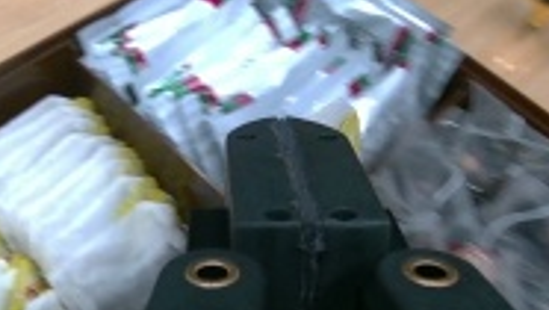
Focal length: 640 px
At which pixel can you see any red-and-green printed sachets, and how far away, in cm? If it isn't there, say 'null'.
x=261, y=60, 28 centimeters

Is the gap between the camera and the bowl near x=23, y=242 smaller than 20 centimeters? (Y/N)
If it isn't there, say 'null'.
null

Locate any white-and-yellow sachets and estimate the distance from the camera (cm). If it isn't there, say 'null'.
x=10, y=237, 23 centimeters

